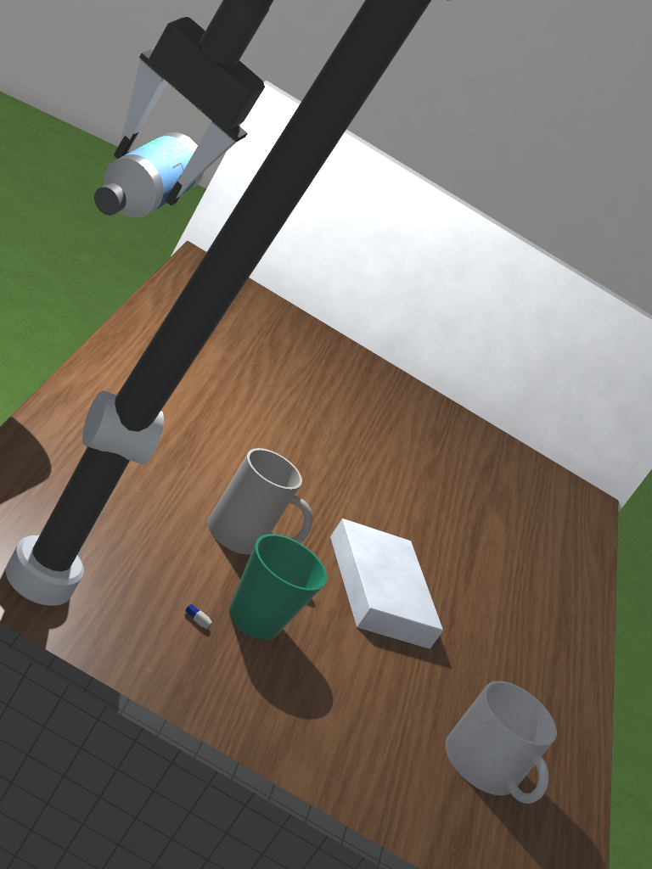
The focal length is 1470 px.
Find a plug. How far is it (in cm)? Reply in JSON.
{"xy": [199, 616], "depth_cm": 148.9}
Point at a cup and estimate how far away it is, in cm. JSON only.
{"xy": [270, 595], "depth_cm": 148.9}
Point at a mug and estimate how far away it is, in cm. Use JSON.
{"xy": [499, 748], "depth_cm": 148.7}
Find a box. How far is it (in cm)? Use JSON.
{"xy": [385, 584], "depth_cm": 168.0}
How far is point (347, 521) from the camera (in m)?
1.751
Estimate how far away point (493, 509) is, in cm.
205.0
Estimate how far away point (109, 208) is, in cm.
148.9
